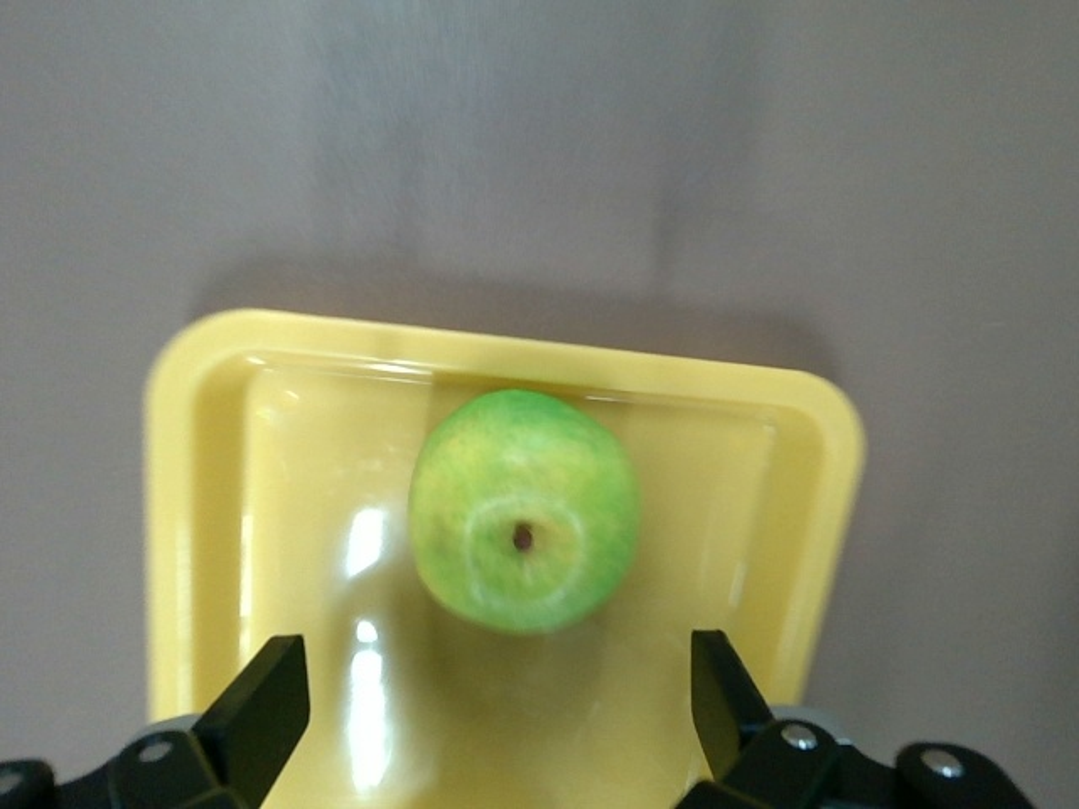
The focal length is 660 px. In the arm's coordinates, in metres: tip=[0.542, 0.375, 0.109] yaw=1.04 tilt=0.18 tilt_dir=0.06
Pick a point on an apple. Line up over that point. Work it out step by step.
Apple: at (525, 533)
Where the gripper would land: (493, 560)
Offset right in the image ≈ 0.010 m
Offset up in the image ≈ 0.008 m
Image right, in the arm's axes = (cos(yaw), sin(yaw)) = (cos(1.04), sin(1.04)) = (0.506, 0.862)
Image up, in the arm's axes = (-sin(yaw), cos(yaw)) = (-0.862, 0.506)
Move = offset right · image right + offset up · image up = 0.010 · (0.506, 0.862) + 0.008 · (-0.862, 0.506) = (-0.002, 0.013) m
New position = tip + move = (0.542, 0.375) + (-0.002, 0.013) = (0.540, 0.388) m
Distance to move = √((-0.002)² + 0.013²) = 0.013 m
Lined up before moving (within 0.02 m)? 0.013 < 0.02, so yes
